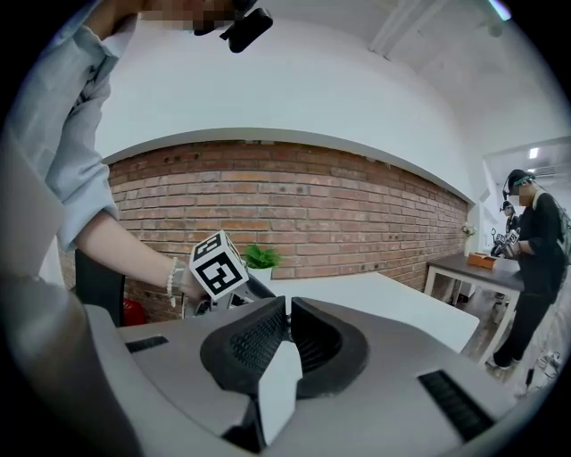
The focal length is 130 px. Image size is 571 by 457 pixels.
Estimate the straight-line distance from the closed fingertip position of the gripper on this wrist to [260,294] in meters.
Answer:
0.18

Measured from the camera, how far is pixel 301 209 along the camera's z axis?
67.3cm

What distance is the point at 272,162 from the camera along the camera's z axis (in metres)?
0.64

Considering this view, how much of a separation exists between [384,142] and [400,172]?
35.2 centimetres

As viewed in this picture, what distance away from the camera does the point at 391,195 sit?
2.474 ft

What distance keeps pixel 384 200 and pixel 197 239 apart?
3.695 ft

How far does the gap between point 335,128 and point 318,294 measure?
0.77 metres

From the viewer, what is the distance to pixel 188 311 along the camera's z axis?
20.2cm

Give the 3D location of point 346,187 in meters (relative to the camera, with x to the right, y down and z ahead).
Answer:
(0.342, -0.234, 0.702)

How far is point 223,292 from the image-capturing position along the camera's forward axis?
18.2cm

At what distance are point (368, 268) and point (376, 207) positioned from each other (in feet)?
1.25

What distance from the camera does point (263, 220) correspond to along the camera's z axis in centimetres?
65.2

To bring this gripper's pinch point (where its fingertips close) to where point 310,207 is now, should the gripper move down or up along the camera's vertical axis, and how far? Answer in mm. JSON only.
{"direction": "up", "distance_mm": 166}

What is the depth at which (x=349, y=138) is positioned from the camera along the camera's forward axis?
1.777ft

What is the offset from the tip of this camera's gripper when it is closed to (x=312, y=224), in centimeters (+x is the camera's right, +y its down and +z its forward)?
(14.6, -7.8, 57.8)

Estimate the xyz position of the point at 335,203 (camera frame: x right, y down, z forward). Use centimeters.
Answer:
(27.2, -14.3, 69.7)

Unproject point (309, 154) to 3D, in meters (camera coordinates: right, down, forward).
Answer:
(0.125, -0.401, 0.663)

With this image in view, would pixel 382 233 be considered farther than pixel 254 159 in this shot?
Yes

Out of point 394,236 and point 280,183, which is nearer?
point 280,183

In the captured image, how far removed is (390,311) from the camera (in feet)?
1.21

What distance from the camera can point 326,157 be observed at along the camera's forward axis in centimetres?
67.7

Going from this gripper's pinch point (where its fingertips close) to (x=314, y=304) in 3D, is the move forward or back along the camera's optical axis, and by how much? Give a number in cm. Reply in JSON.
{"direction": "back", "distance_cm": 2.2}

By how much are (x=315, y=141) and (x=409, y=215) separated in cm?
86.1

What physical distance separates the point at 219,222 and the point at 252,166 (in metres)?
0.33

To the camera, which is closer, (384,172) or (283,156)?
(283,156)
